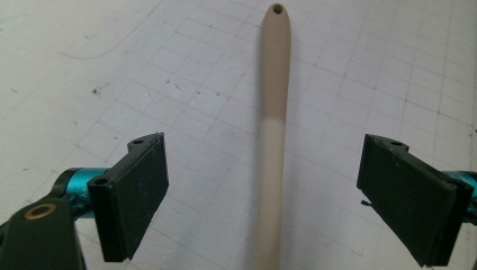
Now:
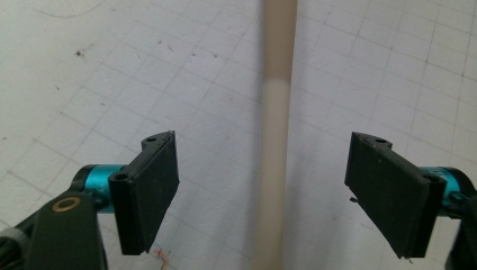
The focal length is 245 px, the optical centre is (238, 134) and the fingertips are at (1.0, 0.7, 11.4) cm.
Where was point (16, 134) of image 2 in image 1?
[36, 165]
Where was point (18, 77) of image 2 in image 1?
[40, 112]
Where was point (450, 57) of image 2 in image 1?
[427, 96]
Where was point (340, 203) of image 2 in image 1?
[332, 230]
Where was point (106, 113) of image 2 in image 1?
[118, 146]
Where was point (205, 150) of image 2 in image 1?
[209, 181]
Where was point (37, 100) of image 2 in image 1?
[56, 134]
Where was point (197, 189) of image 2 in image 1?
[201, 217]
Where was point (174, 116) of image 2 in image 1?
[181, 149]
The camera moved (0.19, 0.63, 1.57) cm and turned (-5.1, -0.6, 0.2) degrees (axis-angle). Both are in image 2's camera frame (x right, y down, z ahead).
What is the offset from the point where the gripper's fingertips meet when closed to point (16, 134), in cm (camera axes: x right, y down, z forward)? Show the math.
Same point in image 1: (36, 165)
Lens distortion: small
Corrected for the turn = (36, 165) rotated by (5.1, 0.6, -0.2) degrees = (42, 144)
Disparity in x = 42 - 16 = 26 px
Pixels from centre = 42 - 238 = -196 px
Depth = (focal length * move right - pixels from centre * move ahead) / disparity = (245 * 0.19 - (-196) * 1.57) / 26 = (46.55 - (-307.72)) / 26 = 354.27 / 26 = 13.6 cm
Right of the camera ≈ -12.5 cm
Down from the camera ≈ 0.0 cm
From the fingertips = (right, down, depth) - fingertips = (-12.5, 0.0, 13.6) - (1.0, 0.7, 11.4) = (-13.5, -0.7, 2.2) cm
Would closing now pinch that exact spot? no
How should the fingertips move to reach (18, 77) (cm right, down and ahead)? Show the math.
Same point in image 1: (40, 112)
Lens distortion: small
Corrected for the turn = (40, 112) rotated by (5.1, 0.6, -0.2) degrees = (42, 91)
Disparity in x = 42 - 18 = 24 px
Pixels from centre = 42 - 238 = -196 px
Depth = (focal length * move right - pixels from centre * move ahead) / disparity = (245 * 0.19 - (-196) * 1.57) / 24 = (46.55 - (-307.72)) / 24 = 354.27 / 24 = 14.8 cm
Right of the camera = (x - centre x) * depth / focal length = (18 - 238) * 14.8 / 245 = -13.3 cm
Down from the camera = (y - centre y) * depth / focal length = (77 - 134) * 14.8 / 245 = -3.4 cm
From the fingertips = (right, down, depth) - fingertips = (-13.3, -3.4, 14.8) - (1.0, 0.7, 11.4) = (-14.3, -4.1, 3.4) cm
Would closing now pinch that exact spot? no
